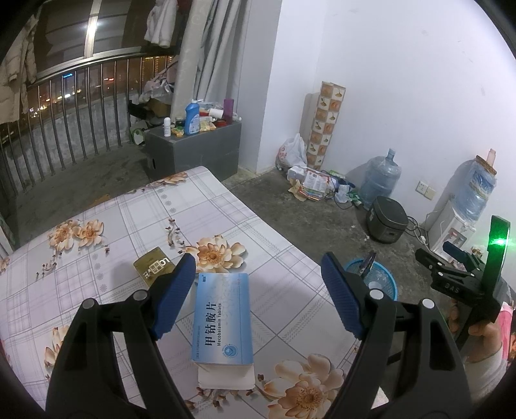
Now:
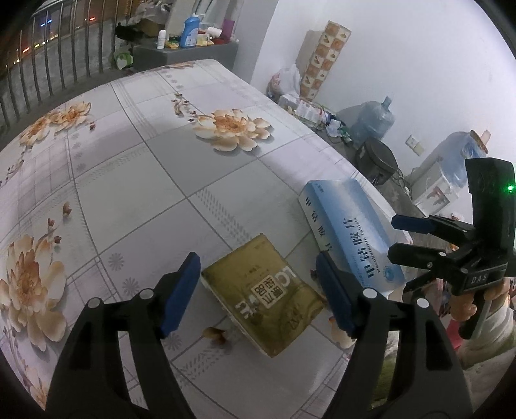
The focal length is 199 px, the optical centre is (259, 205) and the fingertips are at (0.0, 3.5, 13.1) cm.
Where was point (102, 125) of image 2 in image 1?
[114, 250]
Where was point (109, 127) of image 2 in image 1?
[120, 253]
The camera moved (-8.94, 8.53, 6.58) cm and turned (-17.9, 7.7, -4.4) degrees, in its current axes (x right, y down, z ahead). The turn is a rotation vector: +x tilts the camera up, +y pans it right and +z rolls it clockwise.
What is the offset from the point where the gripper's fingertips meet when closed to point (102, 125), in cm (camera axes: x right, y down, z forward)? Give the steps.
Match in image 1: (114, 250)
Lens distortion: too large to triangulate
Depth ≈ 19.1 cm
Right of the camera ≈ -21.5 cm
Down from the camera ≈ -10.9 cm
From the fingertips = (right, down, depth) - fingertips = (-21.5, -10.9, 19.1) - (0.0, 3.5, 13.1) = (-21.5, -14.4, 6.0) cm
Is that point where the fingertips would close? no
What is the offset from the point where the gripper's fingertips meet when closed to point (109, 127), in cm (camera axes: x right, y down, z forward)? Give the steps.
Match in image 1: (120, 253)
Lens distortion: too large to triangulate
Depth ≈ 19.3 cm
Right of the camera ≈ -20.0 cm
Down from the camera ≈ -10.4 cm
From the fingertips = (right, down, depth) - fingertips = (-20.0, -10.4, 19.3) - (0.0, 3.5, 13.1) = (-20.0, -13.9, 6.2) cm
Is that point where the fingertips would close? no
